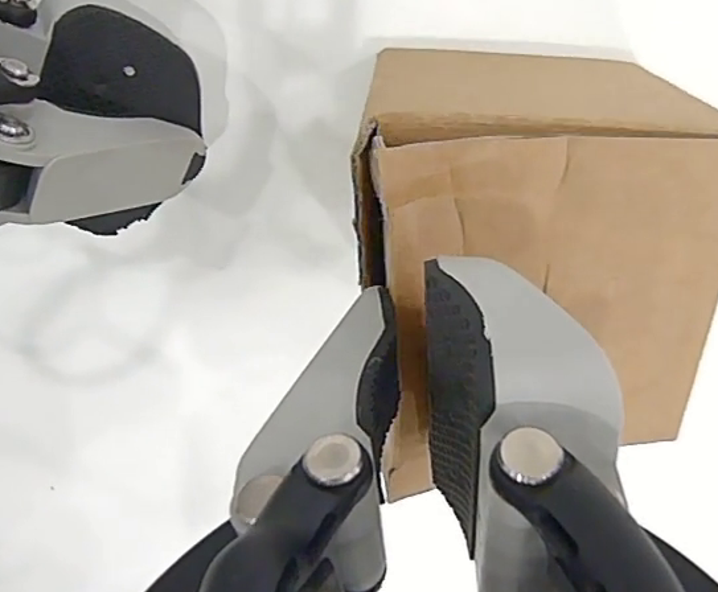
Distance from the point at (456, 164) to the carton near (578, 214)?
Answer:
25 millimetres
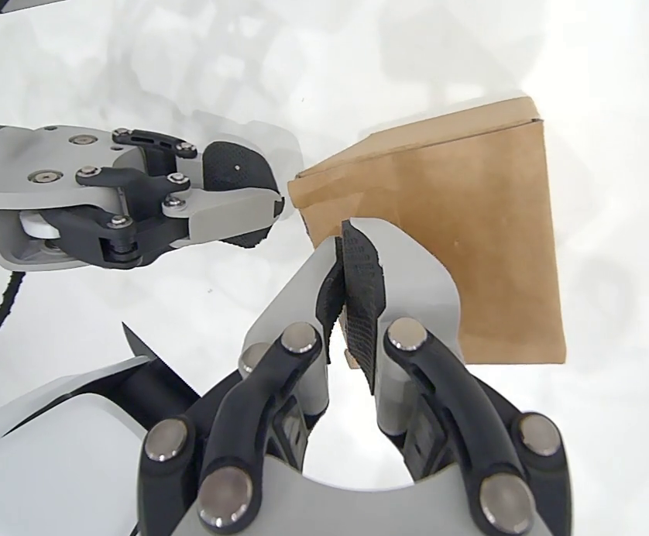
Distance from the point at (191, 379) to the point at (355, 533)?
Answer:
361 millimetres
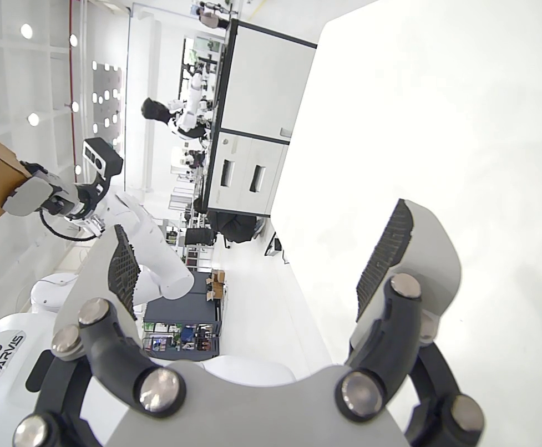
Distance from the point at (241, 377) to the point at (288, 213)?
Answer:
425 millimetres
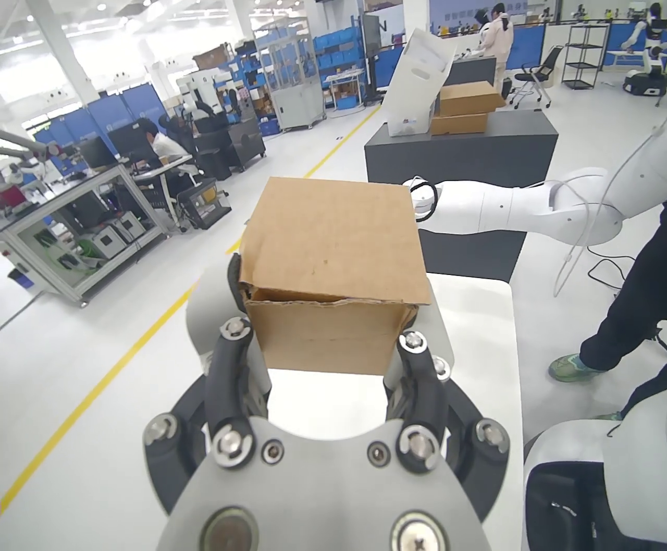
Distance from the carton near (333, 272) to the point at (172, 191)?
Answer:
3627 millimetres
